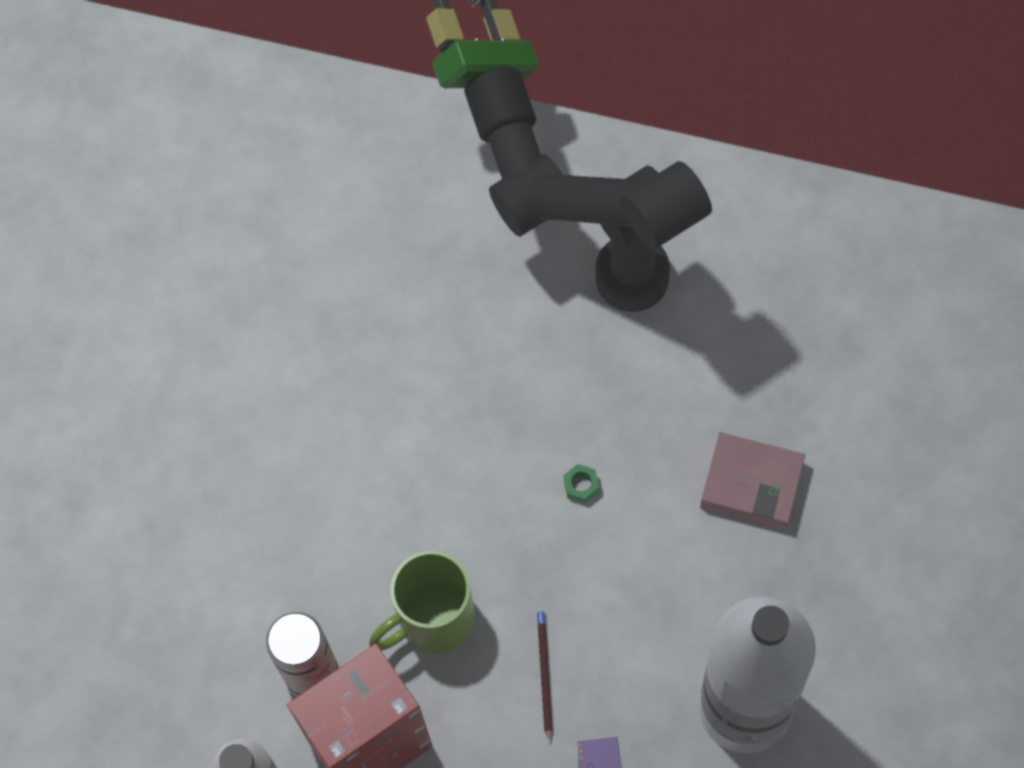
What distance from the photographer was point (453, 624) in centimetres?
200.6

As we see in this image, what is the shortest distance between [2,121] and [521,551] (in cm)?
73.4

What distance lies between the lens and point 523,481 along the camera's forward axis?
2.141 metres

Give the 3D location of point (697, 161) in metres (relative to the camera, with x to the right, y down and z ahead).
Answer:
(0.194, -0.233, 2.261)

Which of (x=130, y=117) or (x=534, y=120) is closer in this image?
(x=534, y=120)

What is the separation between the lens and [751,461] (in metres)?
2.112

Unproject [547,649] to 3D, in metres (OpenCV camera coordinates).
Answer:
(0.034, 0.254, 2.073)

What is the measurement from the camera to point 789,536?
2111 millimetres

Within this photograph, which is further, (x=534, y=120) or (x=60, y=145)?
(x=60, y=145)

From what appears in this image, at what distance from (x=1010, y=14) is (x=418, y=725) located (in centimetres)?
186.1

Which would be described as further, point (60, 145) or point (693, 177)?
point (60, 145)

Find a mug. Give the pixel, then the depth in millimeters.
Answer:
[429,604], 2094 millimeters

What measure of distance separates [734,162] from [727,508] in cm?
38.7

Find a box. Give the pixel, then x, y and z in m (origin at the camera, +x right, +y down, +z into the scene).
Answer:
[362, 716], at (-0.130, 0.289, 1.882)

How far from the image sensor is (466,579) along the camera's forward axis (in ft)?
6.581

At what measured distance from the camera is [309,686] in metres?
2.014

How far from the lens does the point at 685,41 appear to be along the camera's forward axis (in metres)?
3.345

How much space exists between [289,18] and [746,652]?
1858mm

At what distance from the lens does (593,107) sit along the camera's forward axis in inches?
130.28
